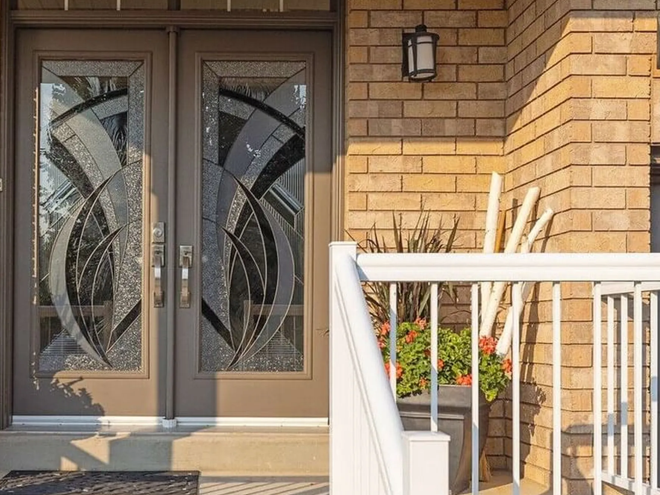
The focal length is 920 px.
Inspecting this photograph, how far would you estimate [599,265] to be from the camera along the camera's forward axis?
2646mm

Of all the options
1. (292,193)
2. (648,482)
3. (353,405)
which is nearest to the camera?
(353,405)

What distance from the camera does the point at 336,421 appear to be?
2614mm

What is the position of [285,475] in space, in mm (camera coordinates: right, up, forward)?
(-204, -1044, 4207)

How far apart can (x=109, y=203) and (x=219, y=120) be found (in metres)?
0.70

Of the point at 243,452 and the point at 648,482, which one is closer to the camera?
the point at 648,482

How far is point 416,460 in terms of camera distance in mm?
1550

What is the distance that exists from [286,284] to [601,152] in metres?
1.57

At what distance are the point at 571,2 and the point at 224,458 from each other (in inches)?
97.0

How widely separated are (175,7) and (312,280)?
1.52 meters

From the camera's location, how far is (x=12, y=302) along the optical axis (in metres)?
4.42

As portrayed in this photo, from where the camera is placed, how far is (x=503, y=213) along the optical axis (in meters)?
4.64

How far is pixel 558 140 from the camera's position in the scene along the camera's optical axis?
4.13 metres

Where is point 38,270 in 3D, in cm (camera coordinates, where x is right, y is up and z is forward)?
(-147, -11, 451)

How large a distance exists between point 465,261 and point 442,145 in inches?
83.9

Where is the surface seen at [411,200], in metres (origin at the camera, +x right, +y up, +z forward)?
(0.38, 0.22, 4.58)

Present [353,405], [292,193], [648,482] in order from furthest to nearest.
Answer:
[292,193] > [648,482] > [353,405]

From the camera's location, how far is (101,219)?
14.9ft

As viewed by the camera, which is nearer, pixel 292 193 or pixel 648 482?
pixel 648 482

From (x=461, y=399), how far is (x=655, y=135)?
4.48 ft

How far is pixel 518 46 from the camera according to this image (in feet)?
15.0

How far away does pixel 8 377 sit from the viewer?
14.3 ft

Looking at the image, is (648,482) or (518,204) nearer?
(648,482)
